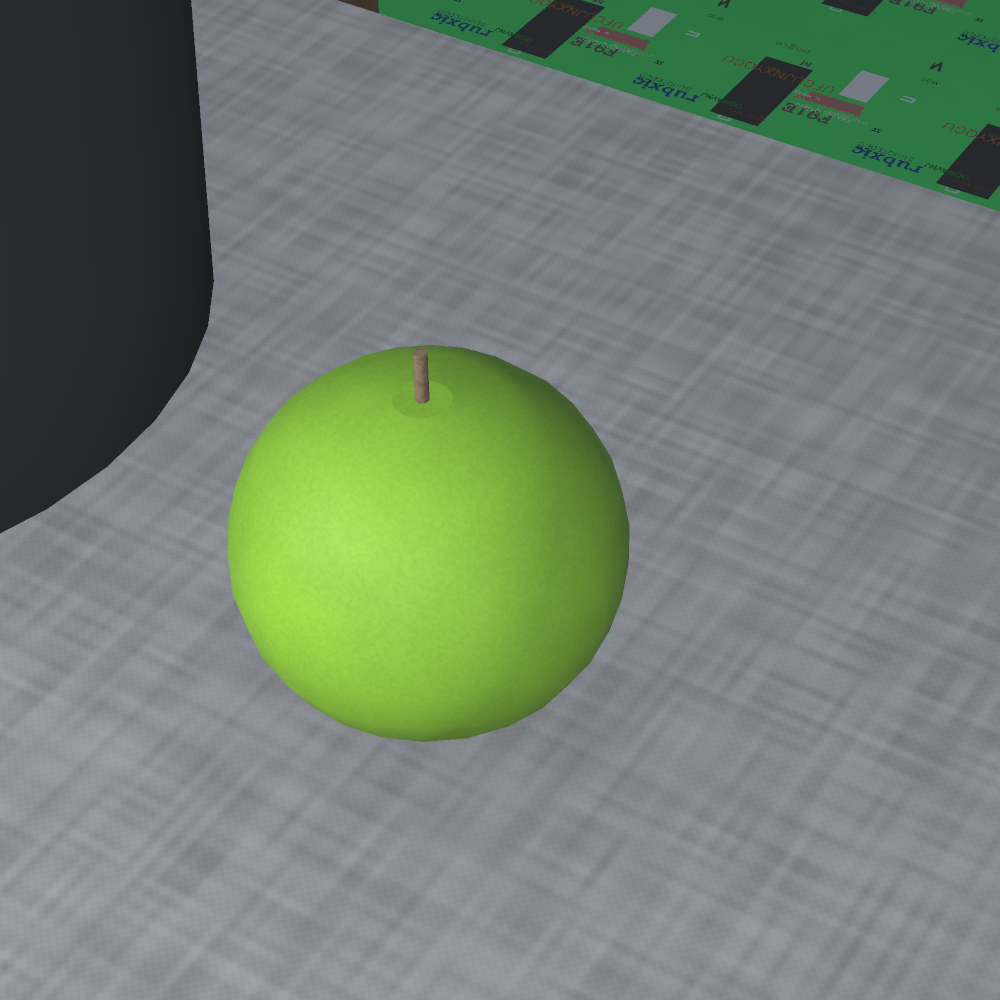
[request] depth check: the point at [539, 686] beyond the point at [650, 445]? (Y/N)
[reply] N
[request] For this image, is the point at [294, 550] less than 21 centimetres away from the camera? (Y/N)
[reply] N
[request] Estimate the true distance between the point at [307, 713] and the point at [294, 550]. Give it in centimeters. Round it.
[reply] They're about 5 centimetres apart.
